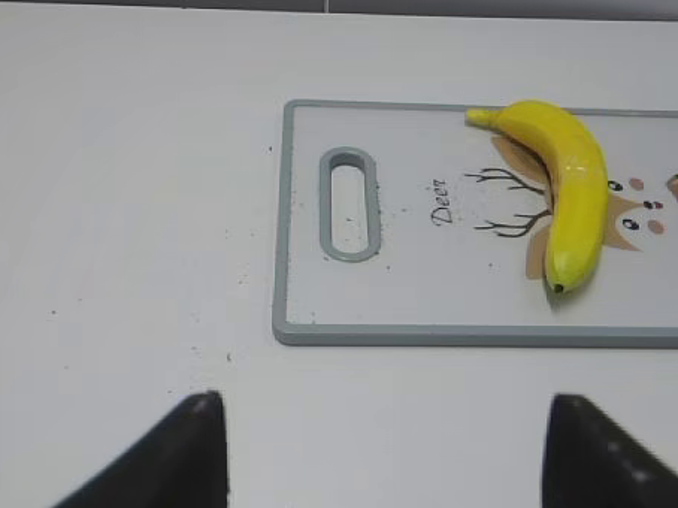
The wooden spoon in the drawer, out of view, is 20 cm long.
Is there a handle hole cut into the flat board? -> Yes, there is a rounded handle hole near its left end.
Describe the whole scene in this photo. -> A cutting board with a grey rim and a cartoon deer design lies on a white surface, with a yellow banana resting on it. Two dark, blurry gripper fingers show at the bottom edge, and small dark specks are scattered on the surface.
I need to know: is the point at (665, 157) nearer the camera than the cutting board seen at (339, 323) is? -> No
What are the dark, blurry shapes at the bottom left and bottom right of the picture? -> The gripper's fingers
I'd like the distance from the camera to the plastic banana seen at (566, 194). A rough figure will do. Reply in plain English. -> 465 mm.
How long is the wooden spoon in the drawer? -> 20 cm
